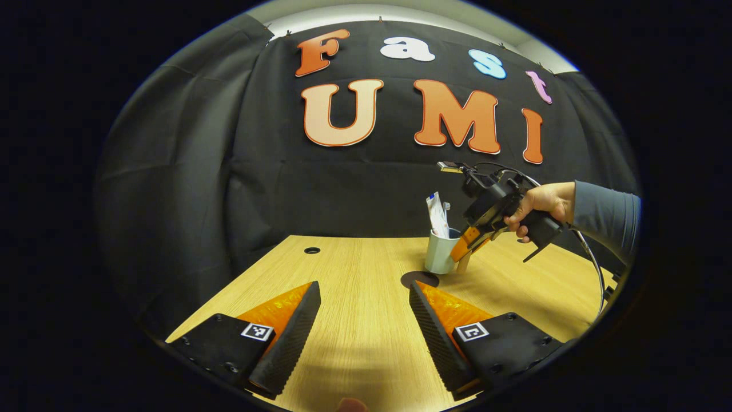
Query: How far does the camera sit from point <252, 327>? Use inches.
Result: Approximately 2.4 inches.
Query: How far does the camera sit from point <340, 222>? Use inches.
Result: Approximately 27.5 inches.
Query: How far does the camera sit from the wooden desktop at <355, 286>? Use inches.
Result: Approximately 15.5 inches.
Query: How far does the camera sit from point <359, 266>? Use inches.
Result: Approximately 19.7 inches.
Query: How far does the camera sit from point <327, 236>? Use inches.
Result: Approximately 28.3 inches.
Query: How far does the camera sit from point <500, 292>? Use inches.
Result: Approximately 11.9 inches.
